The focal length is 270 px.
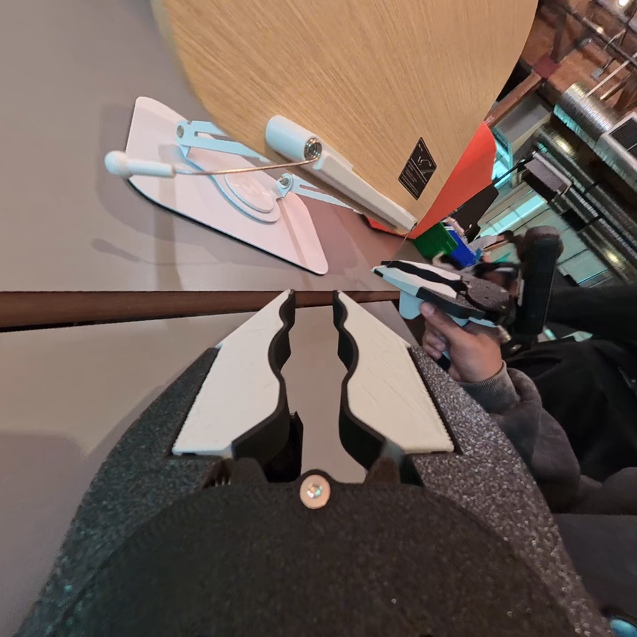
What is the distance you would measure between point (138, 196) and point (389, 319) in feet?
1.090

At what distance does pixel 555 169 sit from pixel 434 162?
6.101 feet

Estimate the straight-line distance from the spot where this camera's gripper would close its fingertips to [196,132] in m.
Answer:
0.204

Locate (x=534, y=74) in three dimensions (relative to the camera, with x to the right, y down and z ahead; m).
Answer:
(3.415, -3.856, 4.229)

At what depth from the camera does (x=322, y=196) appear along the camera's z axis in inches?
12.96

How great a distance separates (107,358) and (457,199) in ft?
2.804

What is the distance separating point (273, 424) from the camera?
0.069 m

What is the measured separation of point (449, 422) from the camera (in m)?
0.069

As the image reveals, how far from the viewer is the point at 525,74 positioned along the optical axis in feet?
15.783

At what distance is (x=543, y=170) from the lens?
5.097ft

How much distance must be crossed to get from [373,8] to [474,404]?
7.96 inches

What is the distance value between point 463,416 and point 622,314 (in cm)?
61.6

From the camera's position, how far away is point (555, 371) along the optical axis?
0.588 m

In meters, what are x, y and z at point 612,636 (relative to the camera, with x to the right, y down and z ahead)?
(0.043, 0.047, 0.039)

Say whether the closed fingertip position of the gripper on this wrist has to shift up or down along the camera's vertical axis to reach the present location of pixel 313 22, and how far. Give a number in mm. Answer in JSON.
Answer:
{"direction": "up", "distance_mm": 125}

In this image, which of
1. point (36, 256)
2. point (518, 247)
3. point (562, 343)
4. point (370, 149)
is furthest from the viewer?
point (562, 343)

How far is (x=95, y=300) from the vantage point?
0.143 m

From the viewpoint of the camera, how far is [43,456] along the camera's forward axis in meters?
0.101

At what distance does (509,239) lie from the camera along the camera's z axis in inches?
110.61

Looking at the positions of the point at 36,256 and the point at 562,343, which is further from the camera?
the point at 562,343

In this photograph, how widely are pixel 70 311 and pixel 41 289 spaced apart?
0.014 metres

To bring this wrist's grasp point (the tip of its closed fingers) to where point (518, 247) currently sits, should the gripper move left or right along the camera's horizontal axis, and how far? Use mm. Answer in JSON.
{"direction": "right", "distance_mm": 223}

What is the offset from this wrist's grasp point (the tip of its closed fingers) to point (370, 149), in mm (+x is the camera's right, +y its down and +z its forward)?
(41, -117, 55)

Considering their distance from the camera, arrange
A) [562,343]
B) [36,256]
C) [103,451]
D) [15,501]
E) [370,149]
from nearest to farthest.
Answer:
[15,501] → [103,451] → [36,256] → [370,149] → [562,343]

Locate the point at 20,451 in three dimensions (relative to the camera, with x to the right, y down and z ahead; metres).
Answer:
(-0.109, 0.049, 0.098)

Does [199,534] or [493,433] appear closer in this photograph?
[199,534]
